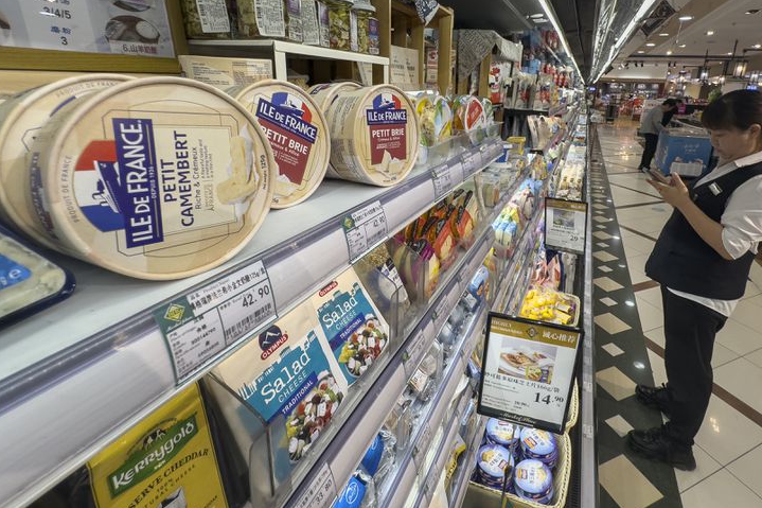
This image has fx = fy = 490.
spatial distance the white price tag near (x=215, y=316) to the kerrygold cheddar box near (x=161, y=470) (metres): 0.108
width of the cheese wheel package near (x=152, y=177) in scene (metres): 0.086
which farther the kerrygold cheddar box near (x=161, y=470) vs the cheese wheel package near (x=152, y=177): kerrygold cheddar box
